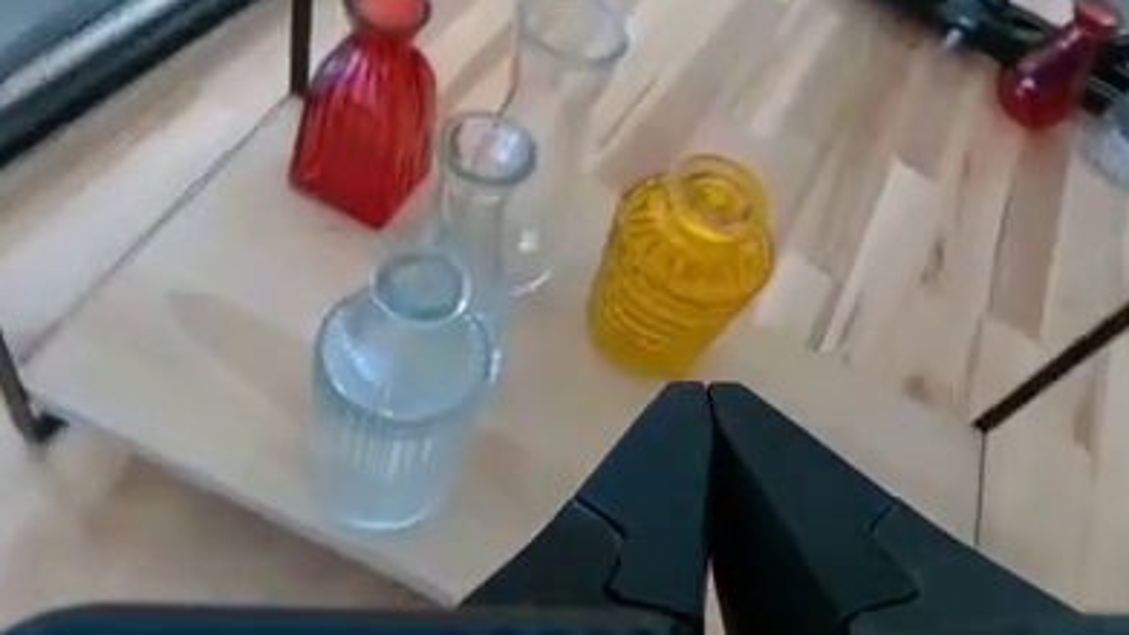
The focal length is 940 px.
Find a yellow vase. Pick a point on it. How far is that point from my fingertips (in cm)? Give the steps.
Where the fingertips would meet: pixel (716, 426), depth ~ 11.0 cm
Yellow vase: pixel (682, 266), depth ~ 38.9 cm
Ahead = object depth - fingertip depth = 38.9 - 11.0 = 27.9 cm
Right of the fingertips ~ 1.2 cm
Down from the fingertips ~ -1.7 cm
Total distance = sqrt(ahead**2 + right**2 + down**2) = sqrt(27.9**2 + 1.2**2 + (-1.7)**2) = 28.0 cm
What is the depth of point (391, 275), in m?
0.291
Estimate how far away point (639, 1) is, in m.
0.710
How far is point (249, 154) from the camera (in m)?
0.456
